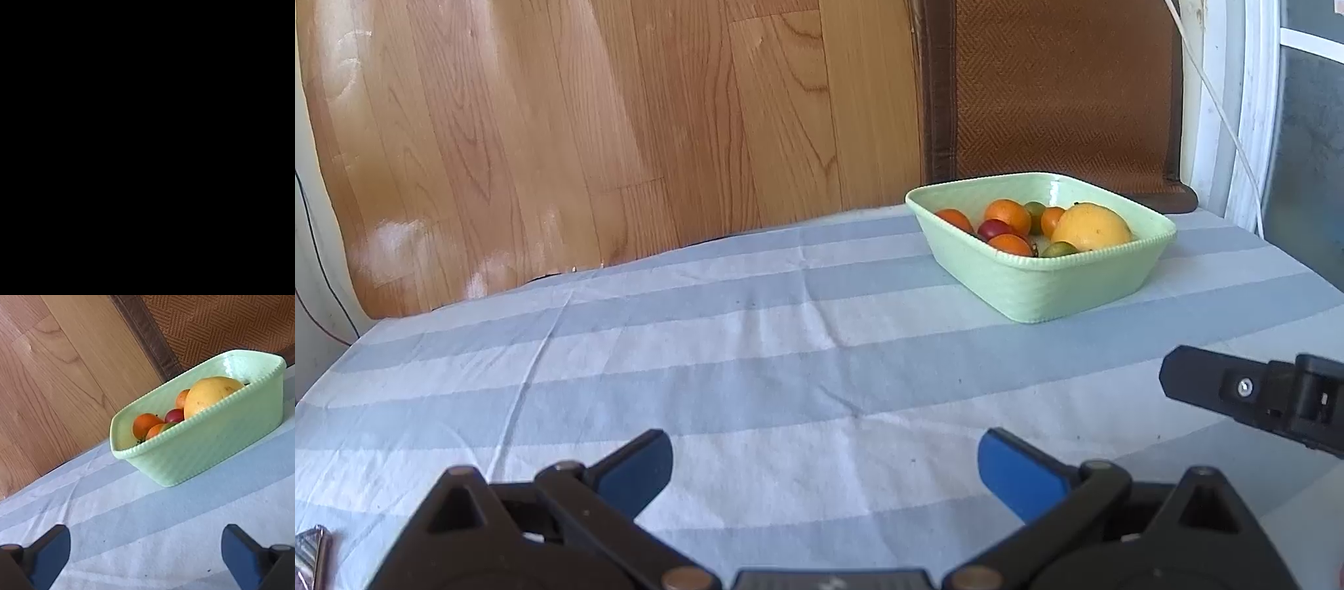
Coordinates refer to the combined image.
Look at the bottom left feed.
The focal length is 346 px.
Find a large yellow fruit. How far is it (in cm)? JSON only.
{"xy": [210, 393], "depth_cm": 27.8}
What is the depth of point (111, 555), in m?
0.26
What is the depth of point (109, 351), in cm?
51.1
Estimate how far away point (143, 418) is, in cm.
39.1
